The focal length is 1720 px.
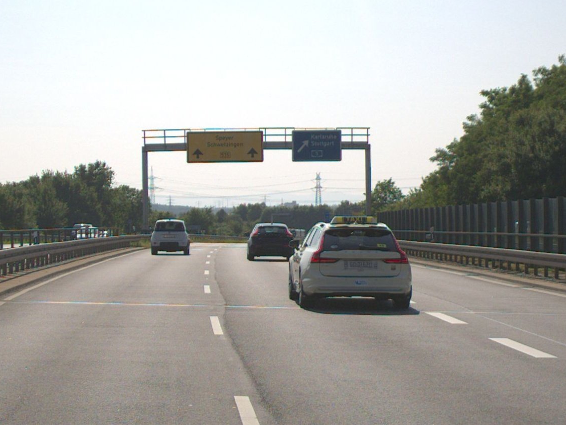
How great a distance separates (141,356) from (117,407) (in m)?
5.10

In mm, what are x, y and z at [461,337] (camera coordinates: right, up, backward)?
(2355, -1645, -22823)

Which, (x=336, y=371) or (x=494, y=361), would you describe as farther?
(x=494, y=361)

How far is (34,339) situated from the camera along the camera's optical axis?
837 inches

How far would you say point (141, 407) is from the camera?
44.9 ft

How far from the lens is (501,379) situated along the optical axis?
16.8 m

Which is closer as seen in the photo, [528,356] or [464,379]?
[464,379]

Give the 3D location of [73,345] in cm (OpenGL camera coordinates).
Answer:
(-247, -156, -2026)

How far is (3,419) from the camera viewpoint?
12916 mm

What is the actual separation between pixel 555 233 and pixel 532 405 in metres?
35.0

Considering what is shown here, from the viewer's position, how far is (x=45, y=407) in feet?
45.5

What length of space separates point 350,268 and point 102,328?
5366 mm

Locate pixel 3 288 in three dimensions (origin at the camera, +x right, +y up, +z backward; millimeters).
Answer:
(-5309, -1440, -32648)

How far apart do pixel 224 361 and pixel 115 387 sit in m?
2.96

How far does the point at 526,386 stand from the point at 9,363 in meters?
5.37

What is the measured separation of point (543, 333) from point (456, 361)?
5095mm

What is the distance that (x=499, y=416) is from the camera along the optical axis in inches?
534

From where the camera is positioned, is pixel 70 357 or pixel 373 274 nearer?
pixel 70 357

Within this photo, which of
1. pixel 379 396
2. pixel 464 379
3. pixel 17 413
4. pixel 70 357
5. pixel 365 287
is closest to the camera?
pixel 17 413

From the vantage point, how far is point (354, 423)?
1305 centimetres

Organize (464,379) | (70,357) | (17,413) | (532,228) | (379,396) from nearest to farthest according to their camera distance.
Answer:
(17,413), (379,396), (464,379), (70,357), (532,228)

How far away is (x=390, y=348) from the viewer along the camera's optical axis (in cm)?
2072

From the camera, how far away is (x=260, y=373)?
17098 millimetres
